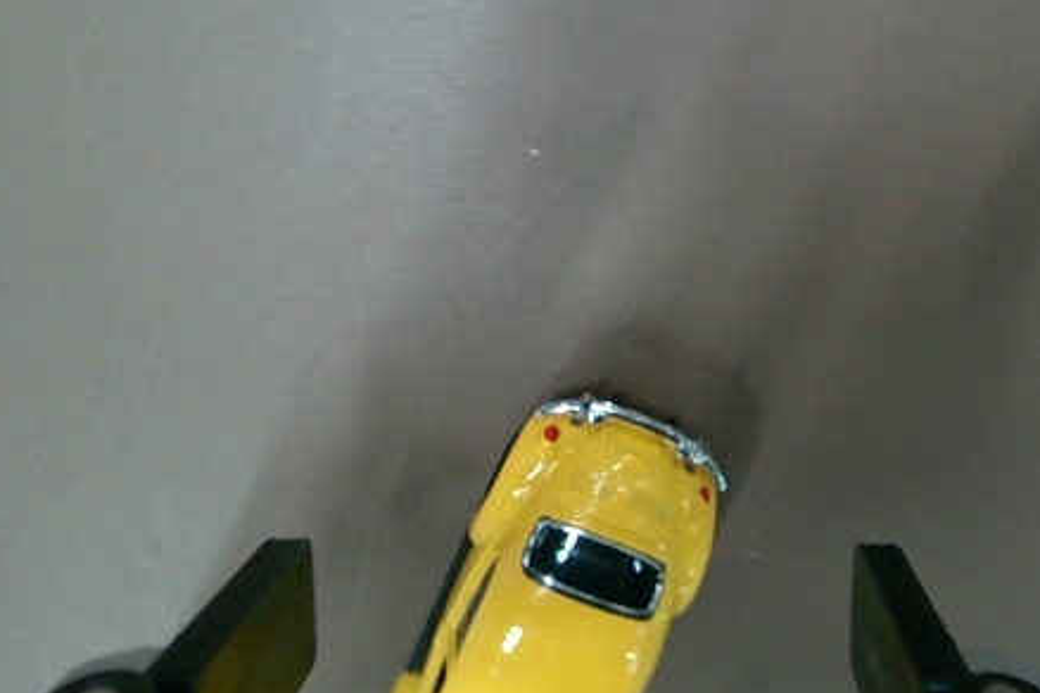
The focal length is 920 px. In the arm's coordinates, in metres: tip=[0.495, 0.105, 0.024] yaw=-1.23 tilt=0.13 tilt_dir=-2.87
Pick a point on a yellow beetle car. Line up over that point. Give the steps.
Yellow beetle car: at (566, 613)
Spot straight below the gripper: (588, 546)
Error right in the image: about -0.005 m
Error up in the image: about -0.011 m
Image right, in the arm's axes = (cos(yaw), sin(yaw)) = (cos(-1.23), sin(-1.23)) = (0.334, -0.942)
Image up, in the arm's axes = (-sin(yaw), cos(yaw)) = (0.942, 0.334)
Move = error right * image right + error up * image up = -0.005 * (0.334, -0.942) + (-0.011) * (0.942, 0.334) = (-0.012, 0.001) m
New position = tip + move = (0.495, 0.105) + (-0.012, 0.001) = (0.483, 0.106) m
Length of the move = sqrt((-0.012)^2 + 0.001^2) = 0.012 m
Lined up before moving (within 0.02 m)? 0.012 < 0.02, so yes
